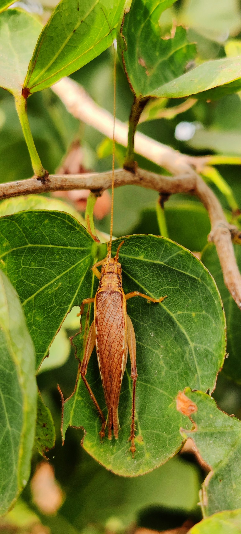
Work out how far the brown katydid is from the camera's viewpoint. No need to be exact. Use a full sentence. The estimated depth of the brown katydid from the camera is 7 cm.
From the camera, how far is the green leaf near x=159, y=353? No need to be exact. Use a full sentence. The camera sees the green leaf near x=159, y=353 at a depth of 6 cm.
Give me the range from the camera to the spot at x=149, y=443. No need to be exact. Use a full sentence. From where the picture was taken, the spot at x=149, y=443 is about 6 cm away.
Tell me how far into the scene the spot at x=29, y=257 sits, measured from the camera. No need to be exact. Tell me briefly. The spot at x=29, y=257 is at a depth of 6 cm.
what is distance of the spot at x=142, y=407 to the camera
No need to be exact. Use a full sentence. The picture puts the spot at x=142, y=407 at a depth of 6 cm.
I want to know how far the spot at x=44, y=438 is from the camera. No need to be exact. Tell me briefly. The scene depth at the spot at x=44, y=438 is 6 cm.
